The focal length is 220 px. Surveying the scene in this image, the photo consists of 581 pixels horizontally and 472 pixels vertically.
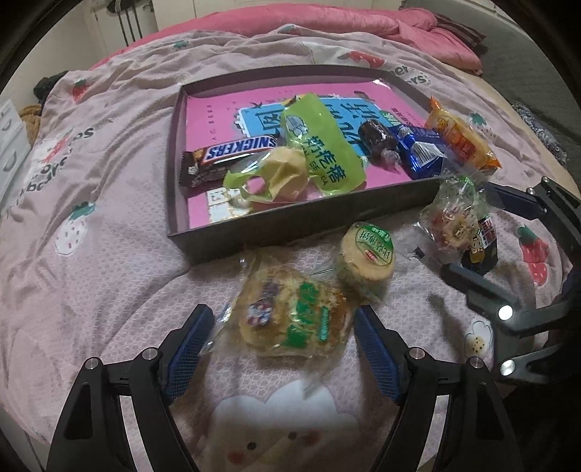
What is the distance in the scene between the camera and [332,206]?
12.1 cm

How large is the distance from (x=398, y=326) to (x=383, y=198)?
7.9 cm

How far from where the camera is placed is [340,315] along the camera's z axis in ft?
0.352

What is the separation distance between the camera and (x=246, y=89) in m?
0.229

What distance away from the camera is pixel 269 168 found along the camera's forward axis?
0.127 metres

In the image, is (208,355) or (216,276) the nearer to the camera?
(208,355)

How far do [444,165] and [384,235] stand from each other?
0.355 feet

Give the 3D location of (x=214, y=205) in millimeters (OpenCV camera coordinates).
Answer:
(-49, -30, 148)

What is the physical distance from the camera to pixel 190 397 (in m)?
0.091

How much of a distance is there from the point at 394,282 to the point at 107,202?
9.36 inches

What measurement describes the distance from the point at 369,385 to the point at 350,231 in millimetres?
88

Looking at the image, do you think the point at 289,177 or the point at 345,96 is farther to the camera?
the point at 345,96

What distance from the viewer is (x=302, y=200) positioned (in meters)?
0.146

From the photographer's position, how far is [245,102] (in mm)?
217

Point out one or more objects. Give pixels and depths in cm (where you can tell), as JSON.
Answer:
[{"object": "clear-wrapped pastry", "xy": [294, 320]}, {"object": "shallow dark tray", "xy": [290, 232], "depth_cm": 13.1}, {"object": "lime-green pack", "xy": [320, 153], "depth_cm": 14.0}, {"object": "blue biscuit pack", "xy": [421, 149], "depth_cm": 15.0}, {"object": "orange snack pack", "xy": [461, 142], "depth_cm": 15.7}, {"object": "pink strawberry-print quilt", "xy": [108, 225], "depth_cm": 13.4}]

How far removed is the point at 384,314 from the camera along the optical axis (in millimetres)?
120

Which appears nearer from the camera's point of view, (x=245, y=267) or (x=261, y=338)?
(x=261, y=338)

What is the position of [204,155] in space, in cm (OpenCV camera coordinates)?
(-6.0, -6.9, 14.8)
